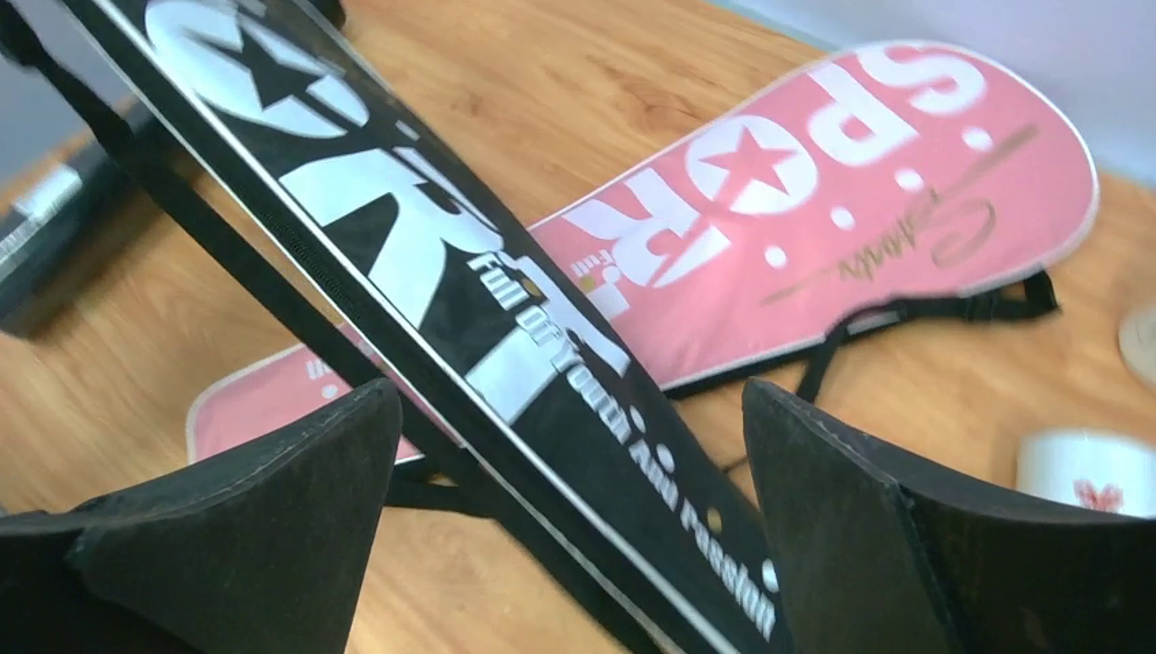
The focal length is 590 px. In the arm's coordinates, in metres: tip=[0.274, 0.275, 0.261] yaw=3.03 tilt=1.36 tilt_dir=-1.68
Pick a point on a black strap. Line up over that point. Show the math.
Black strap: at (989, 307)
Spot straight below the gripper: (564, 476)
Gap right in the picture ≈ 0.286 m
Gap up in the picture ≈ 0.143 m
Picture right, in the arm's axes = (cos(yaw), sin(yaw)) = (cos(3.03), sin(3.03)) = (-0.994, 0.111)
Picture up, in the arm's axes = (-sin(yaw), cos(yaw)) = (-0.111, -0.994)
Move = gap right × picture right + gap up × picture up = 0.286 × (-0.994, 0.111) + 0.143 × (-0.111, -0.994) = (-0.300, -0.110) m
Goal = tip + move = (0.274, 0.275) + (-0.300, -0.110) = (-0.026, 0.165) m
Distance to move = √((-0.300)² + (-0.110)²) = 0.320 m
Lined up before the move (within 0.02 m)? 0.320 ≥ 0.02, so no
